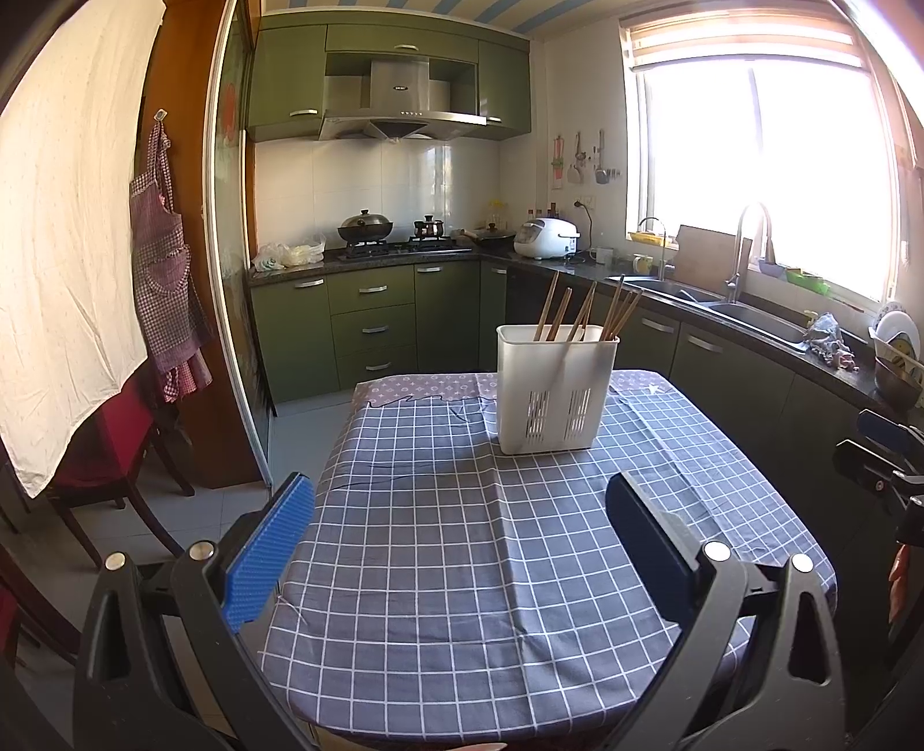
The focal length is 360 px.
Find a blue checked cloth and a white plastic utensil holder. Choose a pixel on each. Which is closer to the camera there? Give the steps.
Blue checked cloth: pixel (433, 555), depth ≈ 31.5 cm
White plastic utensil holder: pixel (553, 389), depth ≈ 41.5 cm
Compare the depths: 31.5 < 41.5
Closer to the camera: blue checked cloth
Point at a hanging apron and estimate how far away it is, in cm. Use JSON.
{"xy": [165, 272], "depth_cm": 82.5}
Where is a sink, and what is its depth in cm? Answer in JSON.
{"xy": [745, 312], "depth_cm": 99.2}
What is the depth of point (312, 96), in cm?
133.6
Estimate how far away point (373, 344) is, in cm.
193.0
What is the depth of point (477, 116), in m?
1.658
